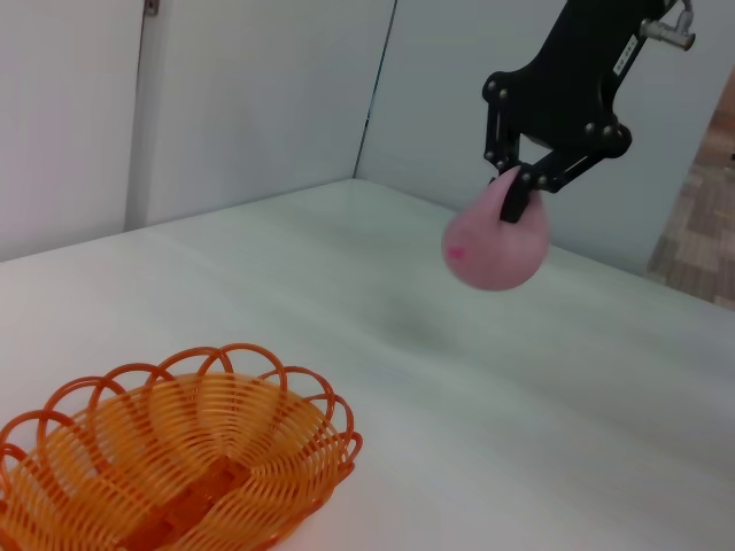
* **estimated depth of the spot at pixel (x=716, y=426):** 53 cm.
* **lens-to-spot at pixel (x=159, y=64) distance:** 58 cm.
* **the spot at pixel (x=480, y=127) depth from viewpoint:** 89 cm.
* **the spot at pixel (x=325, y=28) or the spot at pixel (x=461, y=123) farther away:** The spot at pixel (x=461, y=123).
